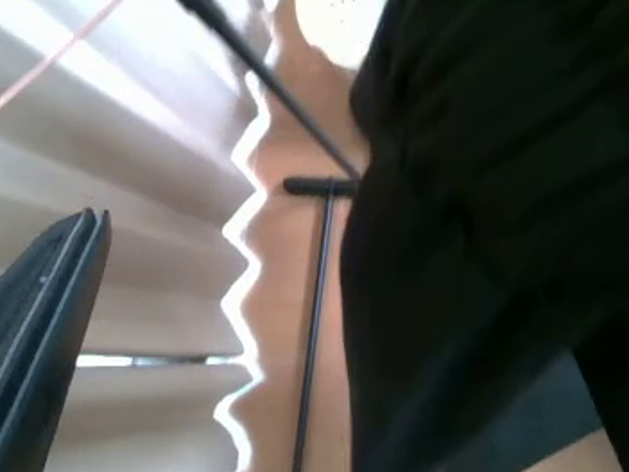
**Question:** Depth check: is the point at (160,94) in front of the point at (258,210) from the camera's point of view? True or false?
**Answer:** true

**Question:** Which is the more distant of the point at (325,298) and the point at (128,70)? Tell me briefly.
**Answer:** It's the point at (325,298).

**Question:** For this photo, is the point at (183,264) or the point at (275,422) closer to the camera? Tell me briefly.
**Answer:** the point at (183,264)

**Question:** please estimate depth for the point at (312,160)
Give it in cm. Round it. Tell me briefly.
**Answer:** Its depth is about 136 cm.

